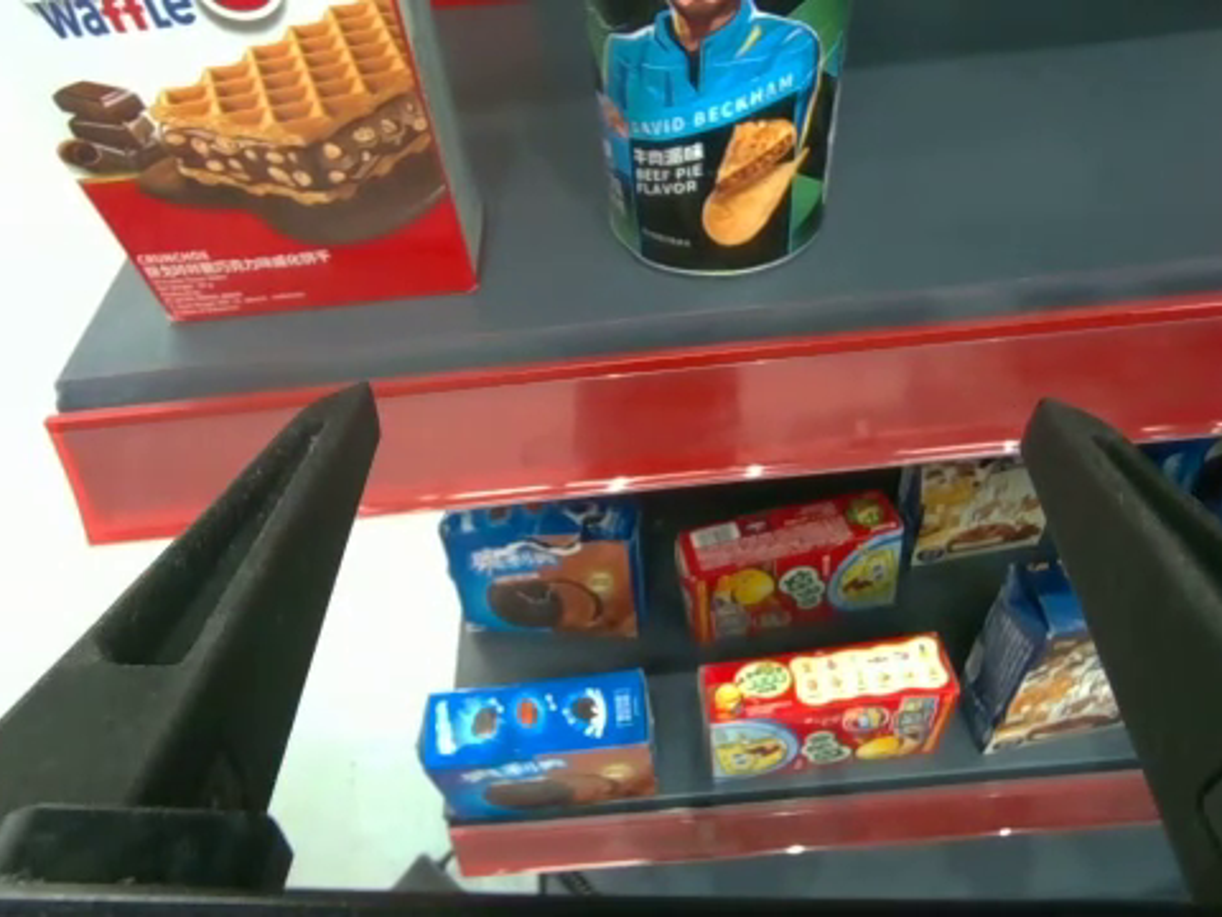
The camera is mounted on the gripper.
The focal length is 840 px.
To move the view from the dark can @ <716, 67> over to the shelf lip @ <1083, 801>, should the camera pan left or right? Right.
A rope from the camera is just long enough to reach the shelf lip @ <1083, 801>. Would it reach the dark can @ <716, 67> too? Yes.
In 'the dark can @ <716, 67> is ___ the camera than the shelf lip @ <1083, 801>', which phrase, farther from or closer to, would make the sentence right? Closer to.
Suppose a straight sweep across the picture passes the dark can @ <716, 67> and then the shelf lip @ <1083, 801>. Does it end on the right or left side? Right.
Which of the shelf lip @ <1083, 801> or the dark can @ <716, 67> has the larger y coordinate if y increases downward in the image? The shelf lip.
